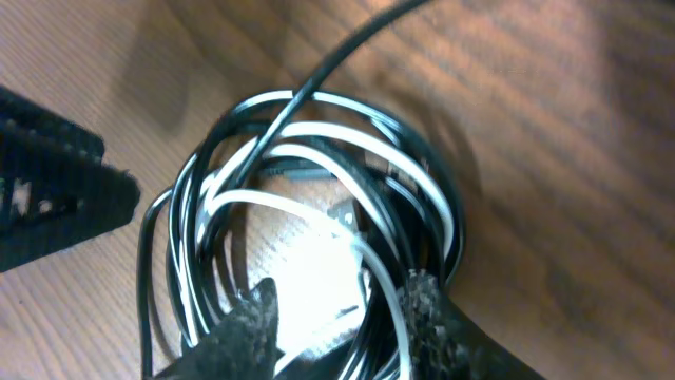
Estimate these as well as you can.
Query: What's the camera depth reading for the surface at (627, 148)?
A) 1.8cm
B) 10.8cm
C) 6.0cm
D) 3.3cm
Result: B)
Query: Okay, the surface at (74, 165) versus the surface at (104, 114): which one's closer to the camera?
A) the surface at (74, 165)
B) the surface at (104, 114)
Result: A)
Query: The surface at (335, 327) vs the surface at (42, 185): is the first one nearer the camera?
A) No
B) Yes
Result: A)
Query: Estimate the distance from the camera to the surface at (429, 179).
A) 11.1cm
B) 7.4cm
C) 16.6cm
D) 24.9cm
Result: A)
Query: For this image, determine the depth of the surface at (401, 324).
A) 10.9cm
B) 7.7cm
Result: A)
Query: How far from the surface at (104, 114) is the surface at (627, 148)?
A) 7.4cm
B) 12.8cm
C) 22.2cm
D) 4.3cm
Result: C)
